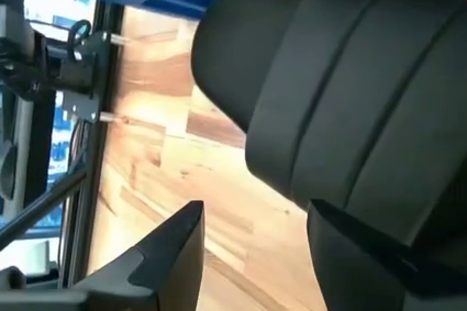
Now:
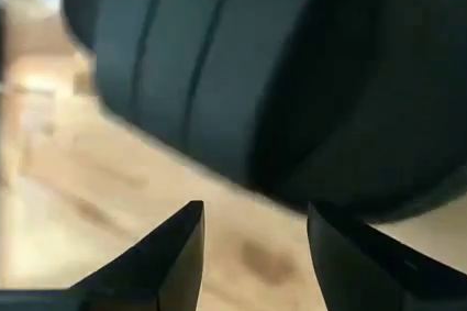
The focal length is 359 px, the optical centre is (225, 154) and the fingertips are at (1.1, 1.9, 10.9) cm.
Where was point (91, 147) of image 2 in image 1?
[200, 184]
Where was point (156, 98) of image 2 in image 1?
[317, 170]
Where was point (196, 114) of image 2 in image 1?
[358, 188]
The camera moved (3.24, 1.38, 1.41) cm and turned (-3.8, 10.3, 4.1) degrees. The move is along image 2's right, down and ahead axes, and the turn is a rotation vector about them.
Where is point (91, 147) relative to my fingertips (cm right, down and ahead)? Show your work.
Match in image 1: (200, 184)
Lens distortion: small
Without the rotation = (200, 184) rotated by (3.8, -10.3, -4.1) degrees = (135, 165)
Disparity in x = 135 - 91 = 44 px
Pixels from centre = 135 - 225 = -90 px
Depth = (focal length * move right - pixels from centre * move ahead) / disparity = (359 * 3.24 - (-90) * 1.41) / 44 = (1163.16 - (-126.9)) / 44 = 1290.06 / 44 = 29.3 cm
Right of the camera = (x - centre x) * depth / focal length = (91 - 225) * 29.3 / 359 = -10.9 cm
Down from the camera = (y - centre y) * depth / focal length = (147 - 154) * 29.3 / 359 = -0.6 cm
From the fingertips = (right, down, depth) - fingertips = (-10.9, -0.6, 29.3) - (1.1, 1.9, 10.9) = (-12.0, -2.5, 18.4) cm
Would the fingertips close on that exact spot? no
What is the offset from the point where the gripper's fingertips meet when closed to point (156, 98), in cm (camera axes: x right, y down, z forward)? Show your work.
Match in image 1: (317, 170)
Lens distortion: small
Without the rotation = (317, 170) rotated by (3.8, -10.3, -4.1) degrees = (251, 142)
Disparity in x = 251 - 156 = 95 px
Pixels from centre = 251 - 225 = 26 px
Depth = (focal length * move right - pixels from centre * move ahead) / disparity = (359 * 3.24 - 26 * 1.41) / 95 = (1163.16 - 36.66) / 95 = 1126.5 / 95 = 11.9 cm
Right of the camera = (x - centre x) * depth / focal length = (156 - 225) * 11.9 / 359 = -2.3 cm
Down from the camera = (y - centre y) * depth / focal length = (98 - 154) * 11.9 / 359 = -1.9 cm
From the fingertips = (right, down, depth) - fingertips = (-2.3, -1.9, 11.9) - (1.1, 1.9, 10.9) = (-3.4, -3.8, 1.0) cm
Would the fingertips close on that exact spot? no
